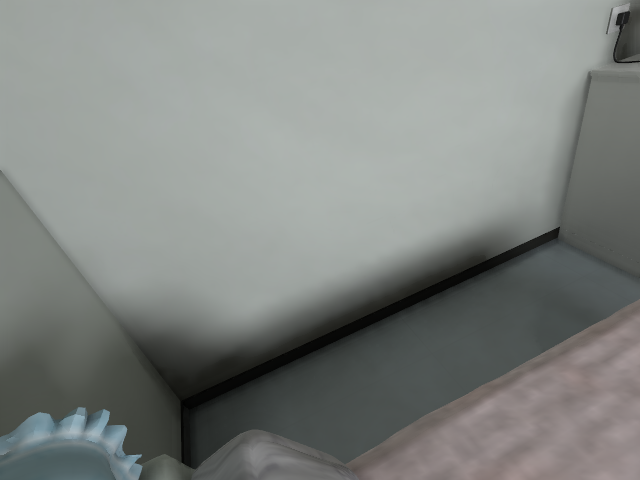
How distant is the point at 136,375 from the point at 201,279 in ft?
1.159

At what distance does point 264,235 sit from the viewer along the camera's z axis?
1128mm

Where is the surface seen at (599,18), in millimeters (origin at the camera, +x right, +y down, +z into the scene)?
(1014, -804, 1216)

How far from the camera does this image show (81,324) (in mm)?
874

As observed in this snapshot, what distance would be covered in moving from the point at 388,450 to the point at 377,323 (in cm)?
85.7

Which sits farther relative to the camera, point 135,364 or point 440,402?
point 440,402

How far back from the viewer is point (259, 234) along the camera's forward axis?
1120 mm

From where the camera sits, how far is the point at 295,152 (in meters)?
1.036

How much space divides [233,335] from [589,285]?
59.41 inches

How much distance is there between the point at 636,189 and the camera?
51.55 inches

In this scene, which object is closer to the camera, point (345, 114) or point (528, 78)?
point (345, 114)

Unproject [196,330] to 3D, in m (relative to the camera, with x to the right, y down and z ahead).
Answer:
(-0.444, 0.325, 1.204)

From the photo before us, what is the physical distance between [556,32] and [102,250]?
165.6 cm

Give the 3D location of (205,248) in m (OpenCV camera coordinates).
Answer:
(-0.367, 0.027, 1.074)

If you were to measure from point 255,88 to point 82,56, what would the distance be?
15.49 inches

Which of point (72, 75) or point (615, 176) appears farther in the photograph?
point (615, 176)

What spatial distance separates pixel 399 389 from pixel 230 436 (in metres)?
0.644

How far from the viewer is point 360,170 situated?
3.764 ft

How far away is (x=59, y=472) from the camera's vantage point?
33.4cm

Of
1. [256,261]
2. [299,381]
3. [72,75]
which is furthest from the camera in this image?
[299,381]

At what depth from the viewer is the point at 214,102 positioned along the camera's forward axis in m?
0.894

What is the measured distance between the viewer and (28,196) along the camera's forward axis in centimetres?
84.1

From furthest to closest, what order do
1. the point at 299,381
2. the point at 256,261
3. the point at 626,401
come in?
the point at 299,381 > the point at 256,261 > the point at 626,401
